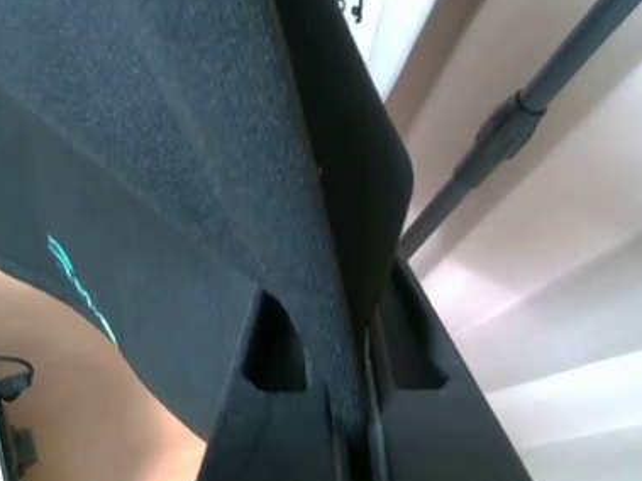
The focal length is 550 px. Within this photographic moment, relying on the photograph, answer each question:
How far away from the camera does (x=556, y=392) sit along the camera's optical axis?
31.16 inches

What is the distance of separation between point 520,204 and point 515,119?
0.343m

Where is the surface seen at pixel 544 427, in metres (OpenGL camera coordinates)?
(0.336, -0.284, -0.845)

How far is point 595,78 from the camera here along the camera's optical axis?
1.957 feet

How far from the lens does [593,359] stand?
71.3cm

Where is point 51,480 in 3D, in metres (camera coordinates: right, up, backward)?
(-0.468, -0.417, -0.916)

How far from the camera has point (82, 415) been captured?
968mm

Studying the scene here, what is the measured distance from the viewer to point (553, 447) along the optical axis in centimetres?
84.2

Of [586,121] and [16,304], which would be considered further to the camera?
[16,304]

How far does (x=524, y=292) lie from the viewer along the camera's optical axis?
2.665 feet

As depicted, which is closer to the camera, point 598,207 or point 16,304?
point 598,207

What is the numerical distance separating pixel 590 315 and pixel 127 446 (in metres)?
0.786

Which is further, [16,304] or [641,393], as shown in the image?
[16,304]

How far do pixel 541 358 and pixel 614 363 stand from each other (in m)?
0.124

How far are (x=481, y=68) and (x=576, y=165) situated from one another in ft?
0.628

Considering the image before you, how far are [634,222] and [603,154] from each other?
81 mm

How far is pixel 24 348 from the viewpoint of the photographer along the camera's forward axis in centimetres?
98.9

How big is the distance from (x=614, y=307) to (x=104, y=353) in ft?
2.777

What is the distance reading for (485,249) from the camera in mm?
856

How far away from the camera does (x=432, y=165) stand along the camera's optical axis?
0.931m

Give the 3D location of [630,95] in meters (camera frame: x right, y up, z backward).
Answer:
(0.307, 0.144, -0.562)
